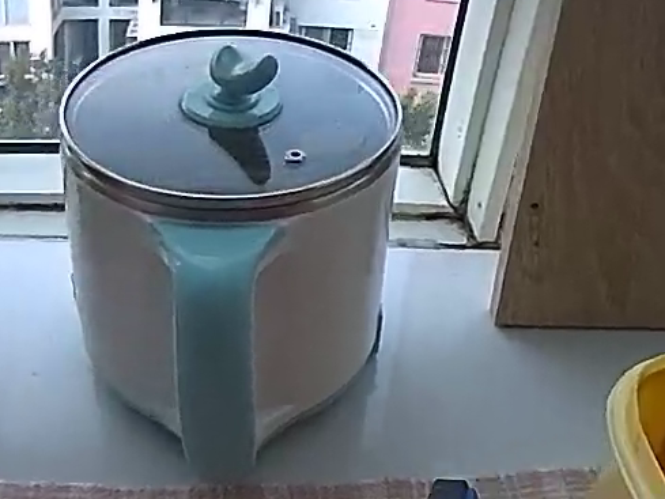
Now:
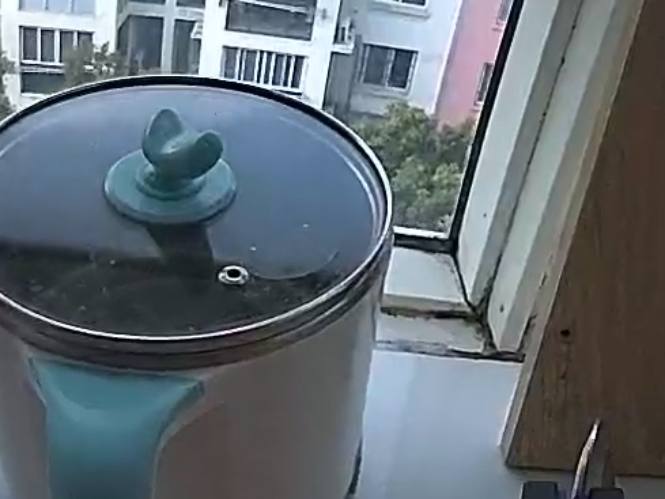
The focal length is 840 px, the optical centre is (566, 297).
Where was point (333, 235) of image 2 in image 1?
[357, 131]
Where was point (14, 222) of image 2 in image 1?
[111, 135]
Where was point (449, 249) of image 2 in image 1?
[430, 163]
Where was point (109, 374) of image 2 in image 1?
[215, 227]
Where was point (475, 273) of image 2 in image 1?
[454, 178]
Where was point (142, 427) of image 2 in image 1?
[243, 264]
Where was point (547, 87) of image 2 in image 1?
[504, 18]
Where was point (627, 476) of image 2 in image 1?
[596, 330]
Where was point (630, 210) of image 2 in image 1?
[577, 104]
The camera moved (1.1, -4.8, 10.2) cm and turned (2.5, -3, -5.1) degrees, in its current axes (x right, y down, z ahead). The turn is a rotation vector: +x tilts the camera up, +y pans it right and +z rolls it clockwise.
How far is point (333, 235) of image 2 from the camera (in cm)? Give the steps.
Match in image 1: (357, 131)
Lens distortion: too large to triangulate
Depth: about 28.1 cm
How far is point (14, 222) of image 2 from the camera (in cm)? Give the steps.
Match in image 1: (111, 135)
Lens distortion: too large to triangulate
Depth: about 23.7 cm
